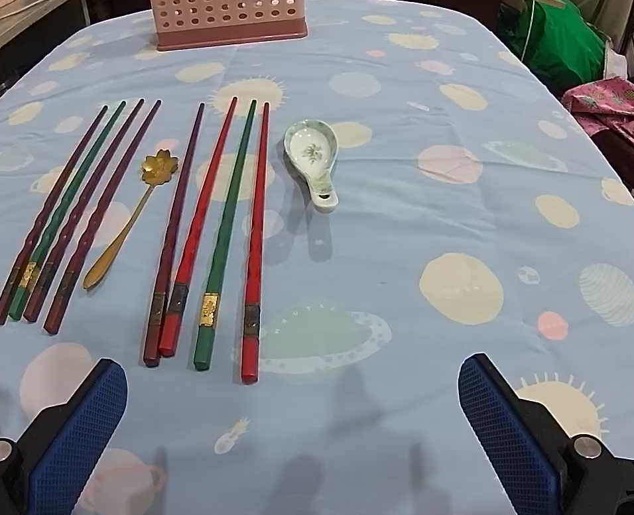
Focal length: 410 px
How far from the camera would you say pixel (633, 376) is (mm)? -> It's about 173 millimeters away.
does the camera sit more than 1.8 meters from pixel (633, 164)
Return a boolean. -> False
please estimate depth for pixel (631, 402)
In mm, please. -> I'd estimate 163 millimeters.
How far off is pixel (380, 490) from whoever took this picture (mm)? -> Around 148 millimeters.
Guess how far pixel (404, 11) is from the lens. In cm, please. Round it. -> Looks like 53 centimeters.
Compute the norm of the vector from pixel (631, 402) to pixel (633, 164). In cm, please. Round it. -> Approximately 100 centimeters.
